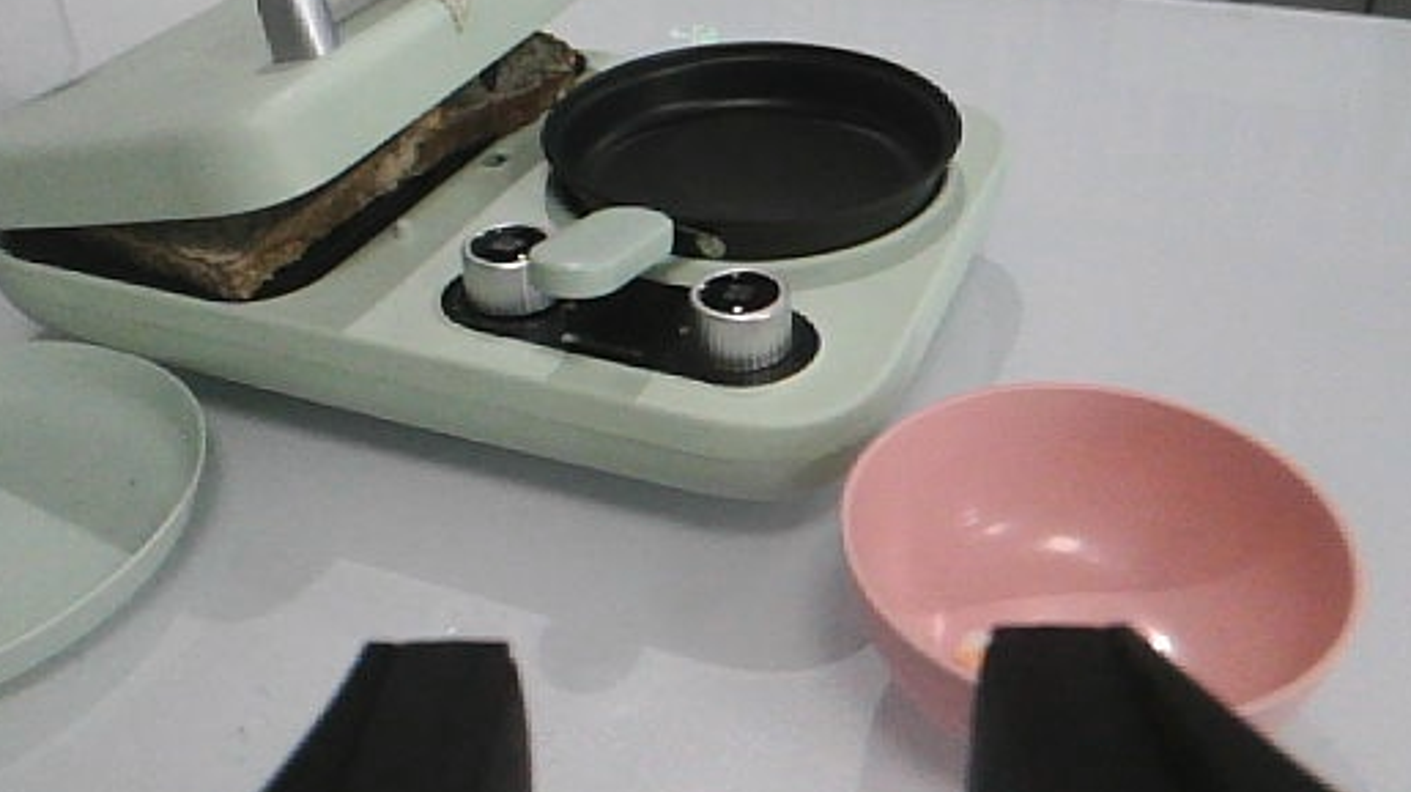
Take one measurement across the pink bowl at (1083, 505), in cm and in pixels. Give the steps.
Physical size: about 13.0 cm
Opposite edges: (851, 562), (1352, 549)
Size in the image = sqrt((1352 - 851)^2 + (562 - 549)^2) = 501 px
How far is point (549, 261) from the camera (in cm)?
40.3
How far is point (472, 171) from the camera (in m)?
0.54
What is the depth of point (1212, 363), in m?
0.52
